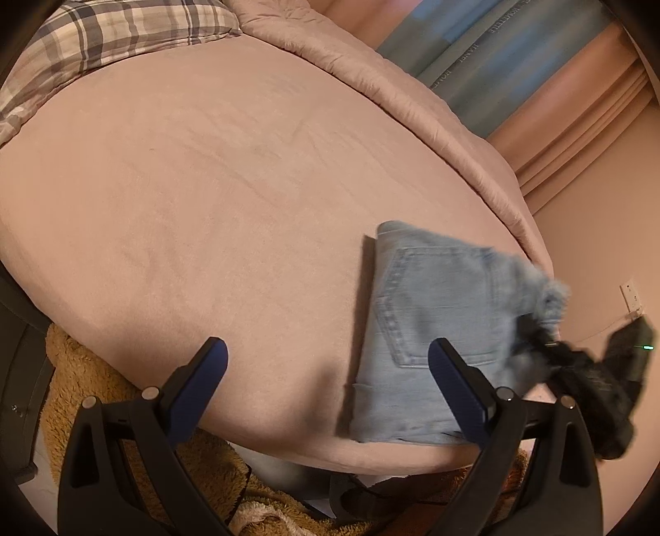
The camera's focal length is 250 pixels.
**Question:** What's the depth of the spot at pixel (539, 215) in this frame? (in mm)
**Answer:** 1207 mm

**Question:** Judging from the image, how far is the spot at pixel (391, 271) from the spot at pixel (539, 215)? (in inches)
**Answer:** 66.7 in

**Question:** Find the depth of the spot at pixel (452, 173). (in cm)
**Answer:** 55.7 cm

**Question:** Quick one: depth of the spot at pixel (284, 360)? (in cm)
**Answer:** 14.5 cm

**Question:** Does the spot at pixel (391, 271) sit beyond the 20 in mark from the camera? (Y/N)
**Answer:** N

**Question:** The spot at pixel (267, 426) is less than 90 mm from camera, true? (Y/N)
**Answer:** N

